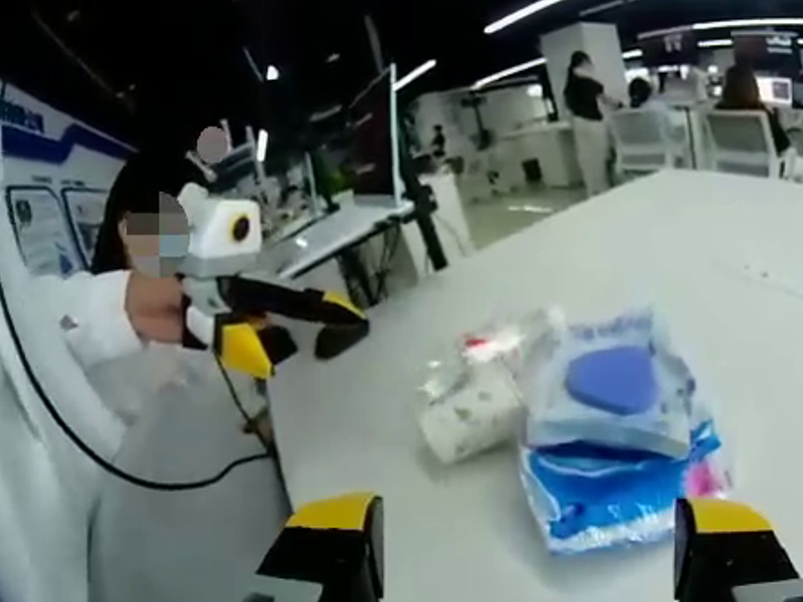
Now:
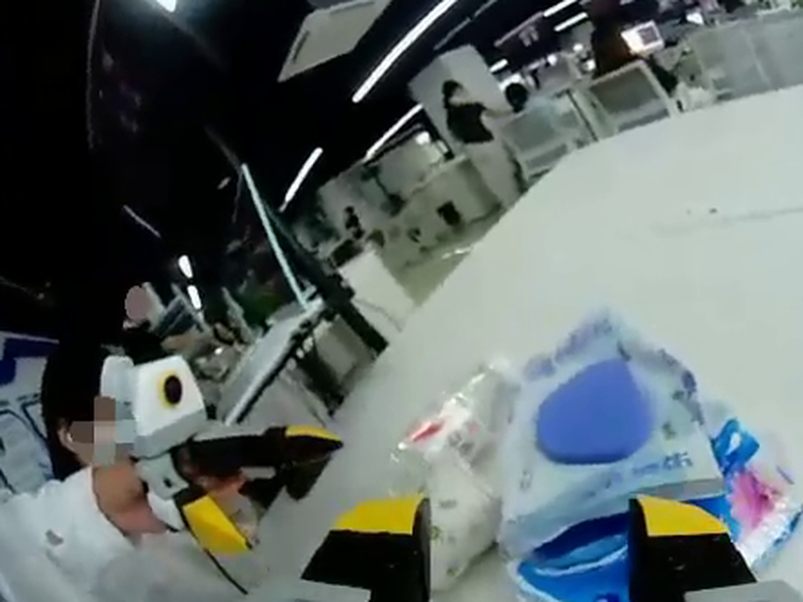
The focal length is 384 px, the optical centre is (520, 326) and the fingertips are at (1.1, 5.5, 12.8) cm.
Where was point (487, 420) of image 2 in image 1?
[526, 354]
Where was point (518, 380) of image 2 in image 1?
[562, 335]
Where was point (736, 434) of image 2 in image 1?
[708, 431]
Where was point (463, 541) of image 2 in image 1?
[484, 429]
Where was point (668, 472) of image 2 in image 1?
[655, 429]
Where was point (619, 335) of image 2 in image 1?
[653, 334]
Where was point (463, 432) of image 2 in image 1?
[507, 355]
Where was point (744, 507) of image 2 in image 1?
[692, 482]
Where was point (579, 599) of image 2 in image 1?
[558, 496]
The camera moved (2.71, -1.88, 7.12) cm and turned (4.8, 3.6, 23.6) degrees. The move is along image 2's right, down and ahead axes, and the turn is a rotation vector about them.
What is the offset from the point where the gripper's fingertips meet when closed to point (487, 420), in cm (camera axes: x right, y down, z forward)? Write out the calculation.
Match in image 1: (526, 354)
Lens distortion: too large to triangulate
Depth by eye ≈ 30.9 cm
Right of the camera = (x − centre x) × depth / focal length = (487 − 520) × 30.9 / 384 = -2.7 cm
Down from the camera = (y − centre y) × depth / focal length = (420 − 326) × 30.9 / 384 = 7.6 cm
Offset = (right, down, depth) − fingertips = (-2.7, 7.6, 30.9) − (1.1, 5.5, 12.8) = (-3.8, 2.1, 18.1) cm
Would the fingertips close on that exact spot? no
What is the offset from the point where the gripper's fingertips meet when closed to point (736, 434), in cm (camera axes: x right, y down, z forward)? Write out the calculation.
Match in image 1: (708, 431)
Lens distortion: too large to triangulate
Depth by eye ≈ 15.8 cm
Right of the camera ≈ 10.4 cm
Down from the camera ≈ 5.2 cm
Offset = (right, down, depth) − fingertips = (10.4, 5.2, 15.8) − (1.1, 5.5, 12.8) = (9.3, -0.3, 3.0) cm
Would the fingertips close on that exact spot? no
